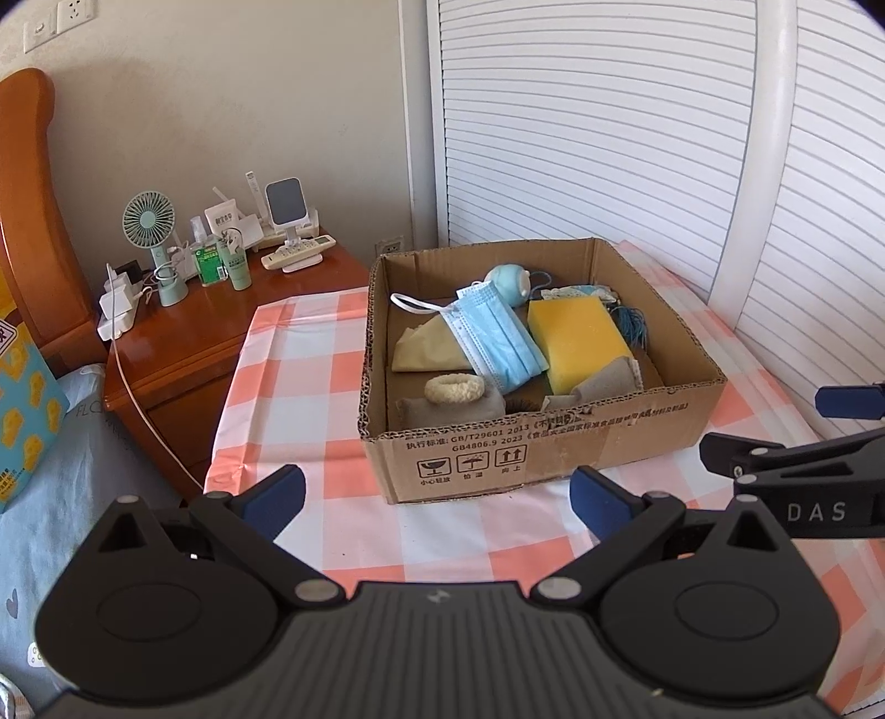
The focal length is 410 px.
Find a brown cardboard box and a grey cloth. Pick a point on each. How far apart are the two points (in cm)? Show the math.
Brown cardboard box: at (419, 465), depth ≈ 24.2 cm
Grey cloth: at (419, 413), depth ≈ 30.1 cm
Difference across the image ≈ 2.5 cm
Depth difference = 30.1 − 24.2 = 5.9 cm
Straight-line distance = √(difference across the image² + depth difference²) = √(2.5² + 5.9²) = 6.4 cm
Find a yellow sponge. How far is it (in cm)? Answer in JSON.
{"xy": [573, 331], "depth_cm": 32.7}
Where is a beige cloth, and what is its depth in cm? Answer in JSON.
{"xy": [428, 348], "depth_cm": 34.5}
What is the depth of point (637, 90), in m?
0.423
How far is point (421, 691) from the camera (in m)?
0.038
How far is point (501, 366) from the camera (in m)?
0.311
